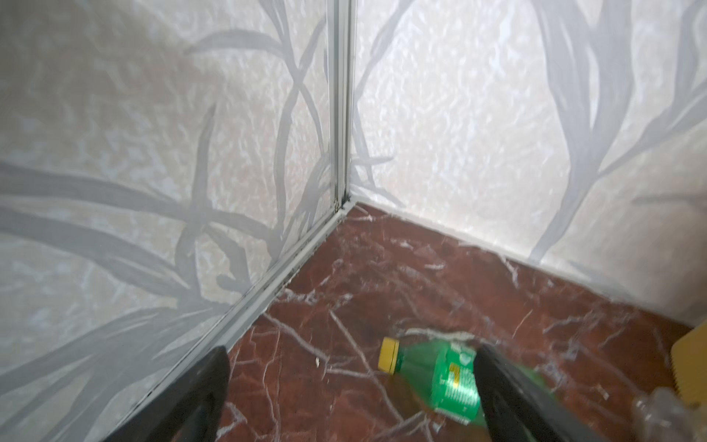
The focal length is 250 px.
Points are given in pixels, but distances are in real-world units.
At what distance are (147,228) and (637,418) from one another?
0.540m

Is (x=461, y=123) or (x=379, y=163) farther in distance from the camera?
(x=379, y=163)

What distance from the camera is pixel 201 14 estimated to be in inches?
9.04

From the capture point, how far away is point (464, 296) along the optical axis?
36.3cm

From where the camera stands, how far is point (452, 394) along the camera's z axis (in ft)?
0.753

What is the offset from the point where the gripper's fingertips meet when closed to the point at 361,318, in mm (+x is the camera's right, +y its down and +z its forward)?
(14, 73, 238)

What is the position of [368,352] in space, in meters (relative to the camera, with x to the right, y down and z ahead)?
(0.020, 0.150, 0.301)

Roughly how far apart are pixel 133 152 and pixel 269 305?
0.219 m

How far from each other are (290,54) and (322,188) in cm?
23.5

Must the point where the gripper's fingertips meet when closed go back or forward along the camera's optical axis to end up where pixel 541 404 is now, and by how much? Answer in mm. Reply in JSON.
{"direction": "back", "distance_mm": 30}

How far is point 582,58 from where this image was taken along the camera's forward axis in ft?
0.960

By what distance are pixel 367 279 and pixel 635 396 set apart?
1.069 feet

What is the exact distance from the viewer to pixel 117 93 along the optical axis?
19.7 centimetres

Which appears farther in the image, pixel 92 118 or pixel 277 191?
pixel 277 191

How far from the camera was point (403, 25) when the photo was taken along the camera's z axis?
1.174 ft

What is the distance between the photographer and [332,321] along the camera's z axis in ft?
1.072

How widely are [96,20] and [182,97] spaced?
69 mm

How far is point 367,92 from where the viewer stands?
43.3 centimetres

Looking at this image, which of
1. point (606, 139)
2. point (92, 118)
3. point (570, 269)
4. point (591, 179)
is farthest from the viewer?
point (570, 269)

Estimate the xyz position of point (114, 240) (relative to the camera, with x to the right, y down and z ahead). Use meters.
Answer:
(-0.217, 0.017, 0.226)

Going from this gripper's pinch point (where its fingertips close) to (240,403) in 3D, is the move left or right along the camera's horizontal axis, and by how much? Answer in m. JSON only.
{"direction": "left", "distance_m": 0.116}

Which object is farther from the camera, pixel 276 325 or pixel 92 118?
pixel 276 325

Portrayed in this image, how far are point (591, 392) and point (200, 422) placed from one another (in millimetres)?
392

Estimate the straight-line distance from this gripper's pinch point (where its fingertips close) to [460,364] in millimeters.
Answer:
196

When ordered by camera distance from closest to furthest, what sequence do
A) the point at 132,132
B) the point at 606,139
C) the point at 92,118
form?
the point at 92,118 < the point at 132,132 < the point at 606,139

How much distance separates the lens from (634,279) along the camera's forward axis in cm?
38.3

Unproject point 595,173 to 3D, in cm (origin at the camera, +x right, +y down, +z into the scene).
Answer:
(33.7, -6.0, 34.3)
